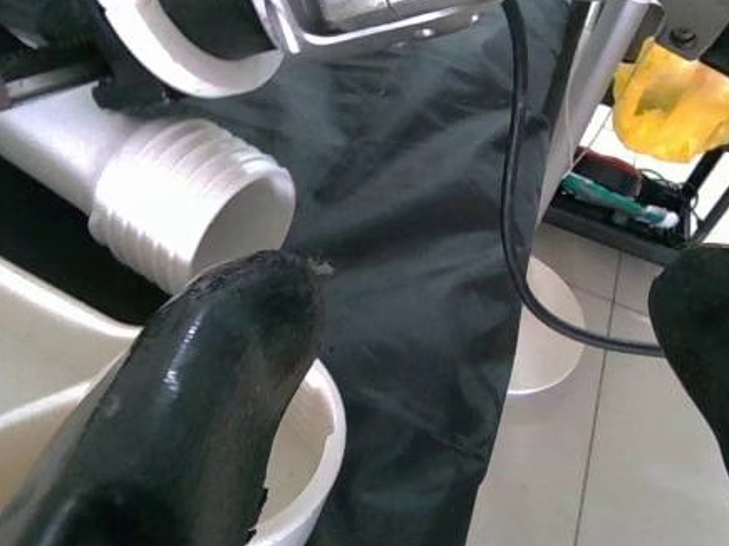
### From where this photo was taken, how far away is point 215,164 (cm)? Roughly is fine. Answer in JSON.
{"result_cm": 18}

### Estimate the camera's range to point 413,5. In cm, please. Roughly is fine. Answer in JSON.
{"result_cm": 14}

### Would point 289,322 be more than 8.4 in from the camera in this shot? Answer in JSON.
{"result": false}

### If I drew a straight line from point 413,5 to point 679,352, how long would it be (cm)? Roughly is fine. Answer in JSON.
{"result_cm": 9}

